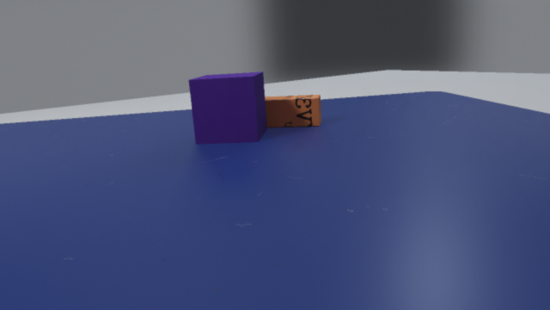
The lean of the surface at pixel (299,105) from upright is 0 deg.
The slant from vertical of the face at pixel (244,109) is 0 deg.
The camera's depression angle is 14 deg.
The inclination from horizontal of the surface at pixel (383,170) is 0 deg.
